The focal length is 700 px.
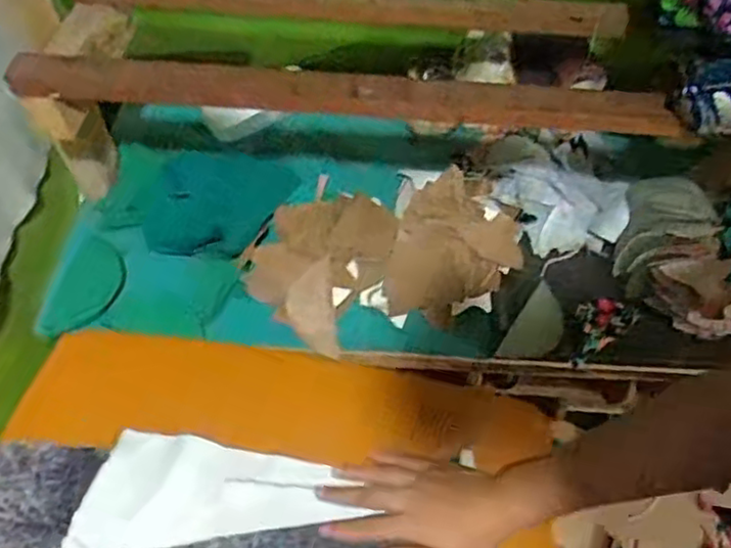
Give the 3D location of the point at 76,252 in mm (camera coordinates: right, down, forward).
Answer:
(-340, -26, 849)

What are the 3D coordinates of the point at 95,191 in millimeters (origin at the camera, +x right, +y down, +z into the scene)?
(-322, -99, 860)

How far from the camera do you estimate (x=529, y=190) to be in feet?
2.771

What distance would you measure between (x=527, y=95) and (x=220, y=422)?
15.93 inches

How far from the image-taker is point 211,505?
0.581m

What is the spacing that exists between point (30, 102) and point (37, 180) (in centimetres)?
21.4

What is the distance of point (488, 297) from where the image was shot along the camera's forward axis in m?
0.779

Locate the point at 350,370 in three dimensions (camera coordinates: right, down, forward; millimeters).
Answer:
(-14, 90, 653)

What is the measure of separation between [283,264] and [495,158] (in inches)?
11.97

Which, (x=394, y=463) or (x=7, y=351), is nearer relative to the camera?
(x=394, y=463)

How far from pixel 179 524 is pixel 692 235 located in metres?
0.620

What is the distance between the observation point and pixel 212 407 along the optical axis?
2.083 feet

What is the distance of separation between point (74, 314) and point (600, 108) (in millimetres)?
616

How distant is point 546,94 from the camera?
63.4 cm

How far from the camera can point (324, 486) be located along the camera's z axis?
584 millimetres

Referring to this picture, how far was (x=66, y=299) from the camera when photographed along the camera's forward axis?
0.831 meters

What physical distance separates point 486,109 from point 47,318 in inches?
21.69

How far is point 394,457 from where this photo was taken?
59.4 centimetres

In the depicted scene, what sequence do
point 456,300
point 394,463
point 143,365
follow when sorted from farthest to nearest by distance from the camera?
point 456,300, point 143,365, point 394,463

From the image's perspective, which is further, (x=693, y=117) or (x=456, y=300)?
(x=456, y=300)

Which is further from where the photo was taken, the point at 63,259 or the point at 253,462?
the point at 63,259

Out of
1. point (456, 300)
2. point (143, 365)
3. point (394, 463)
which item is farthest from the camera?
point (456, 300)

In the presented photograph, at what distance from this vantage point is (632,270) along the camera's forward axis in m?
0.788
